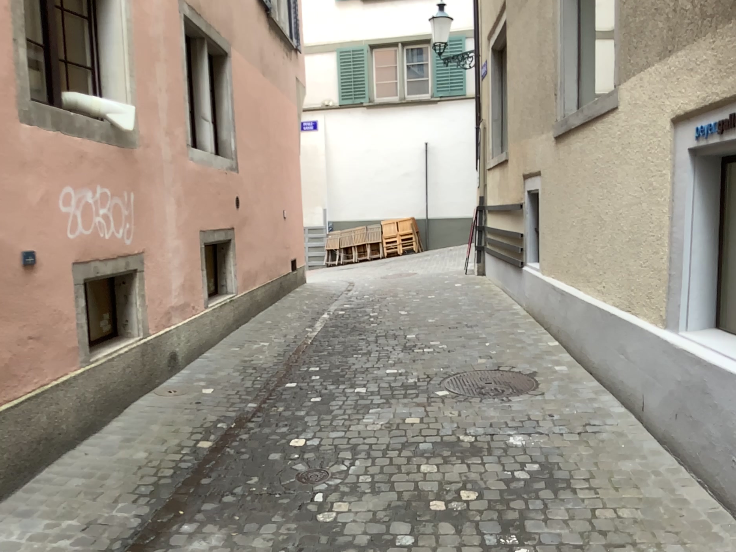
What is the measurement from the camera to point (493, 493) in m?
3.10

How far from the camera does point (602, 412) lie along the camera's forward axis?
4.04 metres

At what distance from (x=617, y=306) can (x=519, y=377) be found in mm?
949

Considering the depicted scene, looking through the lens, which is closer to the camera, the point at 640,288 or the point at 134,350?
the point at 640,288

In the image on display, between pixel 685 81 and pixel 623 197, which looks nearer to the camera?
pixel 685 81

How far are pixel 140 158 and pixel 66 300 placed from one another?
1549mm

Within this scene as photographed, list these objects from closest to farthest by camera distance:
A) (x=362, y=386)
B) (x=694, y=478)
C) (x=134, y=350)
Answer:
(x=694, y=478) → (x=134, y=350) → (x=362, y=386)

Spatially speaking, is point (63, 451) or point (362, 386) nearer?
point (63, 451)

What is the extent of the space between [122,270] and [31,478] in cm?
154

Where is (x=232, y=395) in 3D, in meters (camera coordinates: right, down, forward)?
(-1.05, 0.93, 4.86)

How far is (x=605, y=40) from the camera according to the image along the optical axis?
4.52 m

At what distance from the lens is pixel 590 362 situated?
15.8 ft

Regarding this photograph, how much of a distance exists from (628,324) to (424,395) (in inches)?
59.1

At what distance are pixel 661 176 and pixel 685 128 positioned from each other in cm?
37

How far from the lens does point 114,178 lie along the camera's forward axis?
437 cm

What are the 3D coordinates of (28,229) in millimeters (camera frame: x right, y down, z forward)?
(-1879, -257, 3461)

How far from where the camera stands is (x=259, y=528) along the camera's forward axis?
290cm

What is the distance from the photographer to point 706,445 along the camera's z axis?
303 cm

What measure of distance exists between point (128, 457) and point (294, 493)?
1.13 metres

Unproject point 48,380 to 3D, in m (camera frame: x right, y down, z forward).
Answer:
(-1.83, 0.60, 3.58)

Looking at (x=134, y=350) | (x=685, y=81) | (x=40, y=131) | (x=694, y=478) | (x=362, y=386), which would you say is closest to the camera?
(x=694, y=478)

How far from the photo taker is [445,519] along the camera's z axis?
288 centimetres

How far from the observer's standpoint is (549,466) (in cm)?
334
